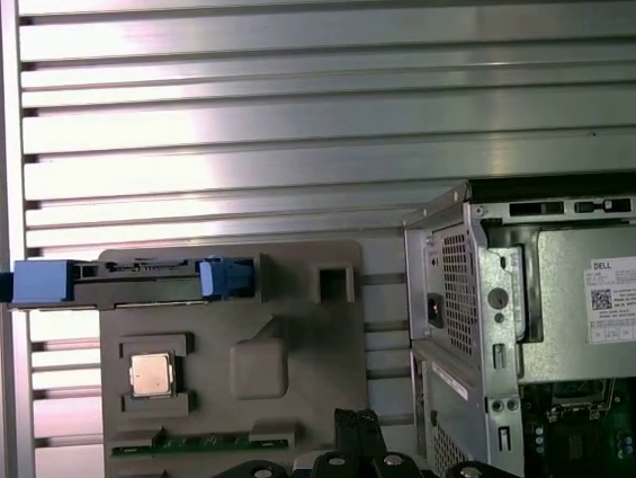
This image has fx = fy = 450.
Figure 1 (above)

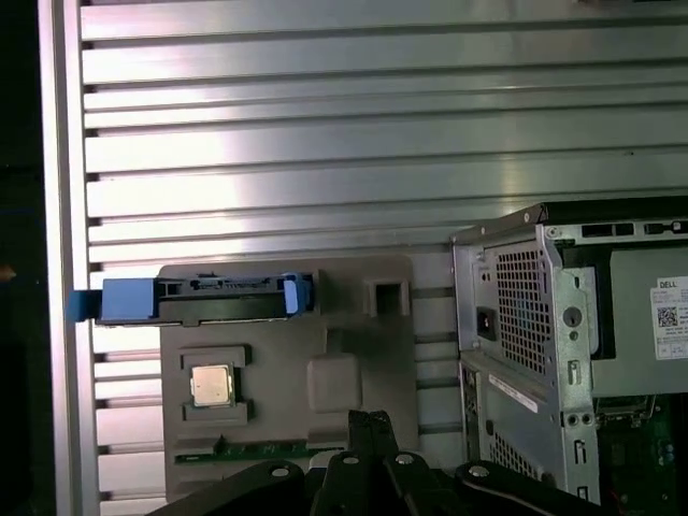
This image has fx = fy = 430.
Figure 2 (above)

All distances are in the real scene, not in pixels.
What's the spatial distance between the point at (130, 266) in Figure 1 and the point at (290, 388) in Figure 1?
About 189 mm.
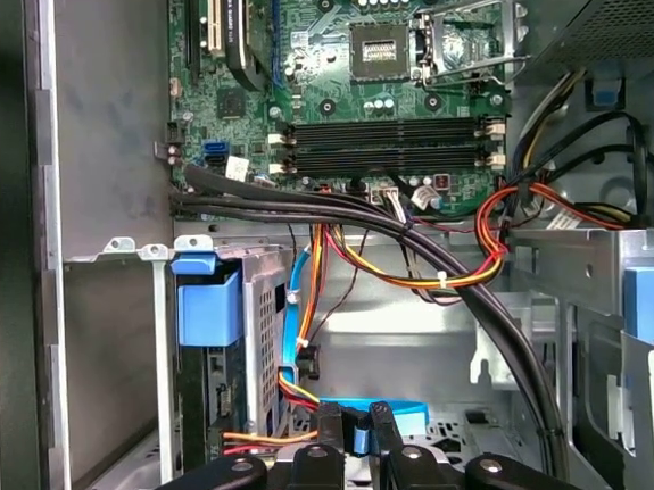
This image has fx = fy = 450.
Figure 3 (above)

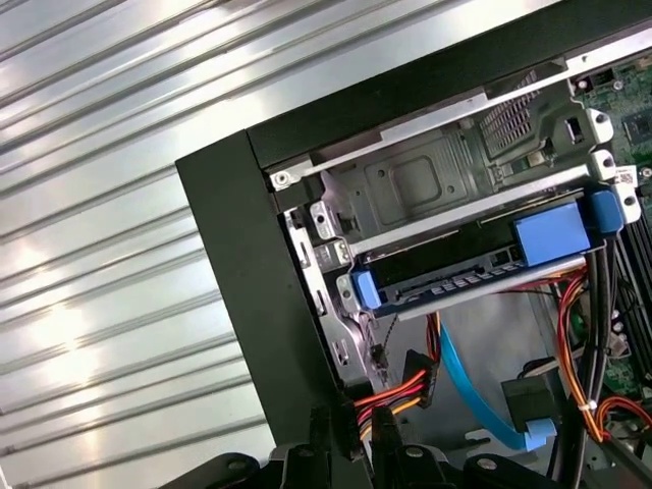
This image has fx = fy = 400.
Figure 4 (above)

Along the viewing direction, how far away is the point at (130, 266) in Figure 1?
About 224 mm.
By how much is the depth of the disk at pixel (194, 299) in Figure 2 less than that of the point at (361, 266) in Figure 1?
158 mm.
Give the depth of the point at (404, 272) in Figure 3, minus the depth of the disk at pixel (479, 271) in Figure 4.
160 mm.
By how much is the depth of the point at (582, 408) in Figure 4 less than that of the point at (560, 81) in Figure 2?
157 mm.
